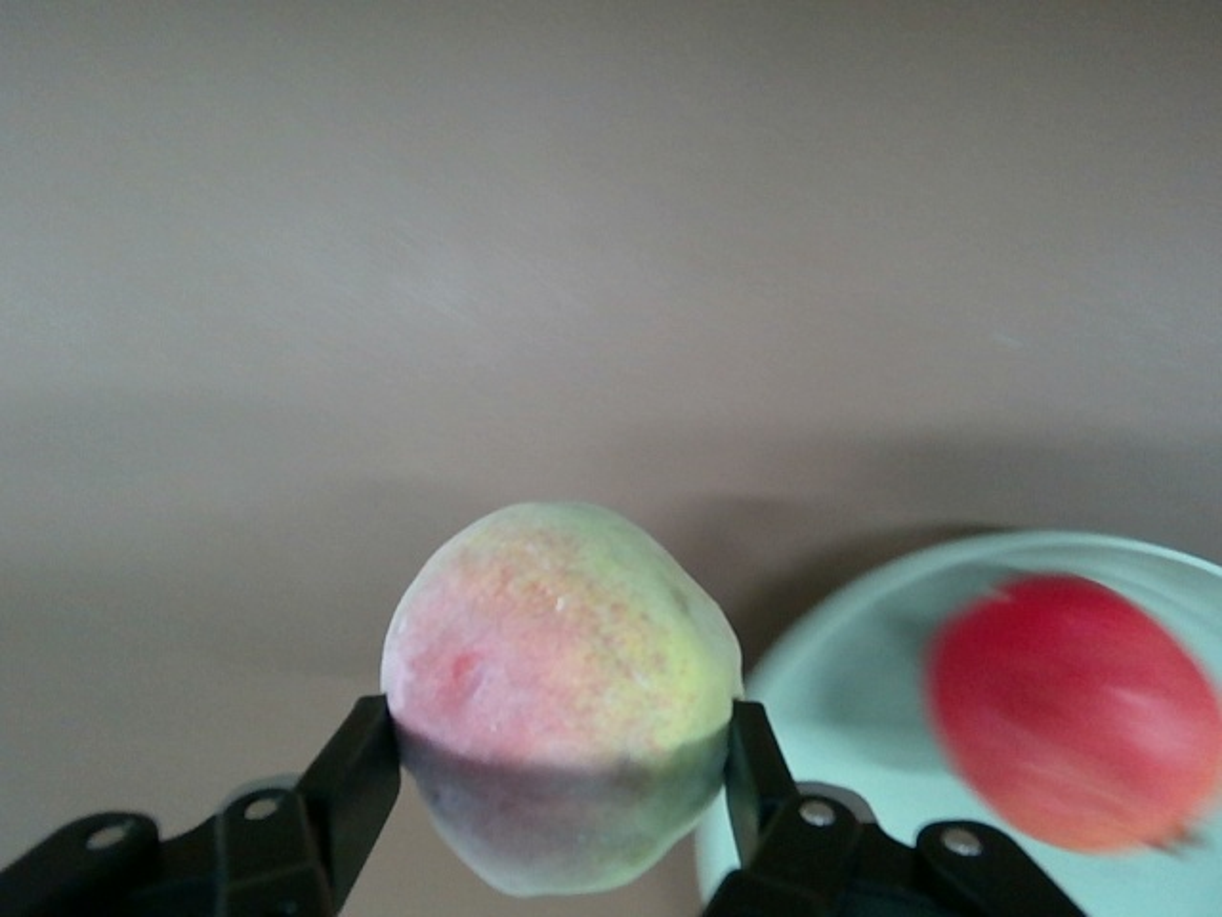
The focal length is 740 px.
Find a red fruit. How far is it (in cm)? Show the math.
Location: (1072, 711)
Opposite edges: (990, 803), (1163, 630)
Apparent size = √((1163 - 990)² + (803 - 630)²) = 245 px
True size ≈ 6.8 cm
Depth = focal length · true size / apparent size = 740 · 6.8 / 245 = 20.5 cm
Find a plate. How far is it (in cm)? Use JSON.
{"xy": [837, 682], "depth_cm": 26.4}
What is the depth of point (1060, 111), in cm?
24.7
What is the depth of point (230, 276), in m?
0.292
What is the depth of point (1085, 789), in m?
0.196
